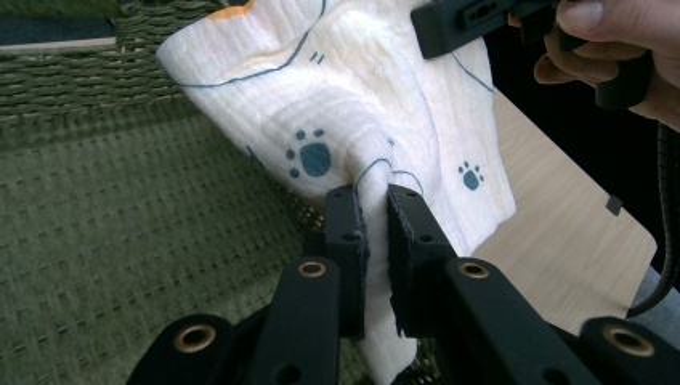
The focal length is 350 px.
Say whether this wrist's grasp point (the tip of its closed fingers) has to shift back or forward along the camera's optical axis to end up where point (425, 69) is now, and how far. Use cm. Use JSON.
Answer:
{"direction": "forward", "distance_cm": 5.1}

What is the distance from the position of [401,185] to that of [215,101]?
62 mm

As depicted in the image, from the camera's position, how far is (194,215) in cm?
30.7

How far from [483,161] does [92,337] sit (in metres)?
0.274

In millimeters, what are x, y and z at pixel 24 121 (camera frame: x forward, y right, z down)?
(300, -274, -62)

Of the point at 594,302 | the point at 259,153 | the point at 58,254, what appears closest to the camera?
the point at 259,153

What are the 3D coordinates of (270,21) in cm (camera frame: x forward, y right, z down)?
(11.4, -2.3, -5.6)

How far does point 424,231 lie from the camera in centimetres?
8.0

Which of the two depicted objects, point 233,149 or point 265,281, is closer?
point 265,281

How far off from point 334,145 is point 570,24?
0.129m

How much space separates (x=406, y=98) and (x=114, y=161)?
29.1 cm

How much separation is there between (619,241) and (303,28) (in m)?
0.591

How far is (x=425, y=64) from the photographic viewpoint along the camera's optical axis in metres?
0.165

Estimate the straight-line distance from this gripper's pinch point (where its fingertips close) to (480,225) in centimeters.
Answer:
8.6

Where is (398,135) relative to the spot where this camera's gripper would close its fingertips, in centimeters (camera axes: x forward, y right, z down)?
(0.3, 1.0, -2.7)

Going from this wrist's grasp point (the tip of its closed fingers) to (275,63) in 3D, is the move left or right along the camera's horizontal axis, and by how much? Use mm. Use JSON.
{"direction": "left", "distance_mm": 31}

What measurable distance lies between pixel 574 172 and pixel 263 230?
0.528 meters

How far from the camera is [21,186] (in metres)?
0.271

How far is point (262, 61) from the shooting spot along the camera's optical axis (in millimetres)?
112

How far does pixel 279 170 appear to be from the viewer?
0.339 feet

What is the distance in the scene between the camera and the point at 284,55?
116mm

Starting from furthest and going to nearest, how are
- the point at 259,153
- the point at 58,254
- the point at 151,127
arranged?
the point at 151,127 > the point at 58,254 > the point at 259,153

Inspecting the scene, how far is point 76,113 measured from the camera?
32.1cm

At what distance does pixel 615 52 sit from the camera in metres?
0.181

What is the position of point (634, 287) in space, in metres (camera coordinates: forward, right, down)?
(0.462, 0.393, 0.127)

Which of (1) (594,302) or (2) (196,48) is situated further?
(1) (594,302)

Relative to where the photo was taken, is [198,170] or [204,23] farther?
[198,170]
